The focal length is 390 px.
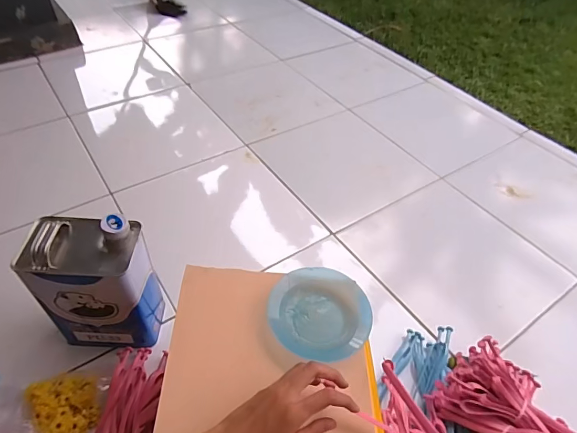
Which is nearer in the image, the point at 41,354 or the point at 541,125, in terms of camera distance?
the point at 41,354

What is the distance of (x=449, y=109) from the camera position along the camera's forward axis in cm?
140.6

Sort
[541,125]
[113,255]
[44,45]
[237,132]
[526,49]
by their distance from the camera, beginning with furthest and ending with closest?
[526,49] → [541,125] → [44,45] → [237,132] → [113,255]

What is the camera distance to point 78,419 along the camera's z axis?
588 mm

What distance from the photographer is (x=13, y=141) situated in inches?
43.31

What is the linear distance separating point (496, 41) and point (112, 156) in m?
2.06

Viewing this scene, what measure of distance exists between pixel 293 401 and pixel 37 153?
3.760 ft

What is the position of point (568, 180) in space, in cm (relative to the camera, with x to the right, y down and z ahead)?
(80.7, -10.4, 116.9)

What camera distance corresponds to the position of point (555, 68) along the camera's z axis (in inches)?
79.15

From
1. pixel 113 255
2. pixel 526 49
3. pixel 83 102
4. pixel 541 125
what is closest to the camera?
pixel 113 255

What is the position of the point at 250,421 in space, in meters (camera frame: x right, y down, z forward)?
(-0.036, 0.194, 0.368)

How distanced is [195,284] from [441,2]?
251.9 cm

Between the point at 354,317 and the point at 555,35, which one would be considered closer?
the point at 354,317

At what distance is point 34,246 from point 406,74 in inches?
52.66

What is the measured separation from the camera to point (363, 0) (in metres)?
2.35

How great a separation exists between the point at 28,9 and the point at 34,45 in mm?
110

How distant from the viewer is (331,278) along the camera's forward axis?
1.755ft

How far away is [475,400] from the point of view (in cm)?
61.5

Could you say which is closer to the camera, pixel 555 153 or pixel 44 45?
pixel 555 153

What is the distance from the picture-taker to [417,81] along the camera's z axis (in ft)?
4.72

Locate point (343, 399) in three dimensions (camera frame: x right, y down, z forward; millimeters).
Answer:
(52, 176, 379)

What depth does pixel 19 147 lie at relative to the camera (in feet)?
3.60

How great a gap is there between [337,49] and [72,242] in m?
1.28
